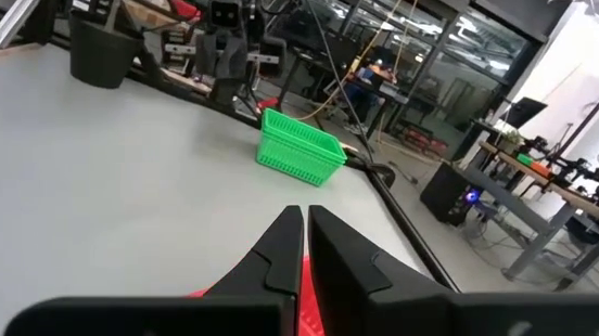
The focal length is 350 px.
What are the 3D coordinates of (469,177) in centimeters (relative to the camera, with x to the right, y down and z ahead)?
(165.5, 8.9, 350.6)

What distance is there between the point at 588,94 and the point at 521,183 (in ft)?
4.232

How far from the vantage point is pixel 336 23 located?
4.099 meters

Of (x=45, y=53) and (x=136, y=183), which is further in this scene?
(x=45, y=53)

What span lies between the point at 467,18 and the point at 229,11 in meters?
4.368

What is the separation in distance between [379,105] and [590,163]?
2062 mm

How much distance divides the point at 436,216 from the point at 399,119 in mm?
1393

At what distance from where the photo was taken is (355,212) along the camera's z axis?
624 millimetres

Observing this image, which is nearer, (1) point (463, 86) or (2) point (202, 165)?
(2) point (202, 165)

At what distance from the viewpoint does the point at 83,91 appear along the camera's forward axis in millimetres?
582

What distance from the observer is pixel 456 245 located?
3.231 metres

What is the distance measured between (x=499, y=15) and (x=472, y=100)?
0.979 meters

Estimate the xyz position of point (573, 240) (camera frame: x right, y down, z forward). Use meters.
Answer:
(2.511, 0.662, 3.327)

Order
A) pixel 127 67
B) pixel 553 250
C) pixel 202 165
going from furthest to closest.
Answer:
pixel 553 250 > pixel 127 67 > pixel 202 165

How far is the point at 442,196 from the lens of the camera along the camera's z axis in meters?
3.653

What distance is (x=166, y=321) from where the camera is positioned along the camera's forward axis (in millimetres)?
33

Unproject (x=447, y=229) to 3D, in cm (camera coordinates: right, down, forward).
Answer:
(144.1, 59.8, 349.3)

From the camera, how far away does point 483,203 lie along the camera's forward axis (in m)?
3.616

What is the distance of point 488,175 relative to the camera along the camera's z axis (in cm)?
354.1

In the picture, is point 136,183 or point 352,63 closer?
point 136,183

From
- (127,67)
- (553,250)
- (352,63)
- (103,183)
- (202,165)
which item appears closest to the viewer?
(103,183)

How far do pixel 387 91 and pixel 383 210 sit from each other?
3563mm

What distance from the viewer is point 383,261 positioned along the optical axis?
7.0 cm
